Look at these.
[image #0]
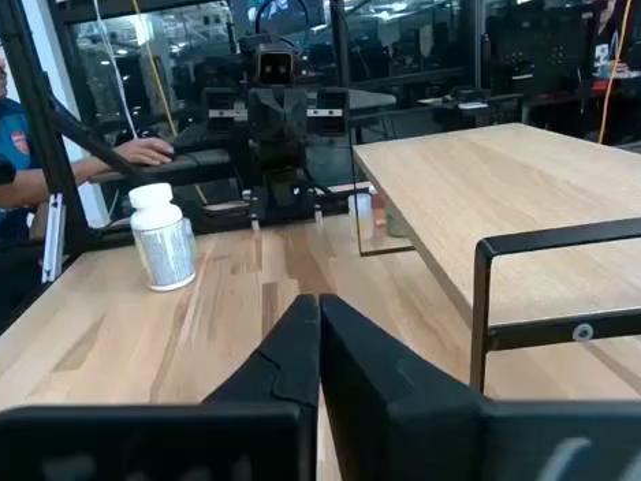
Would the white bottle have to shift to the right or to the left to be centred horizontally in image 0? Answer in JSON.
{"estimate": "right"}
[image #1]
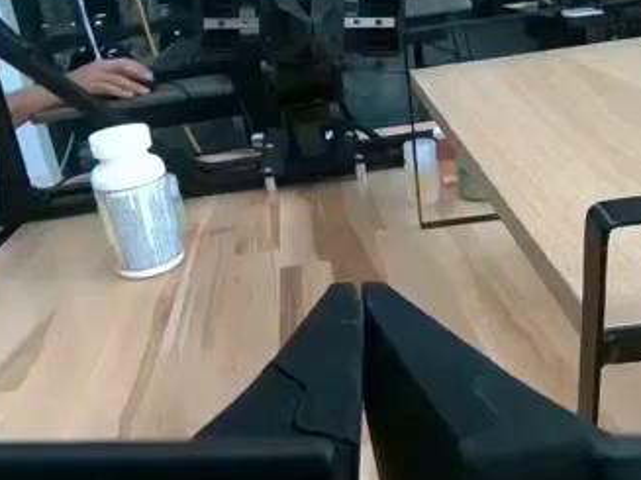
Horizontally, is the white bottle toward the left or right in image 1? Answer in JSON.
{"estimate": "left"}
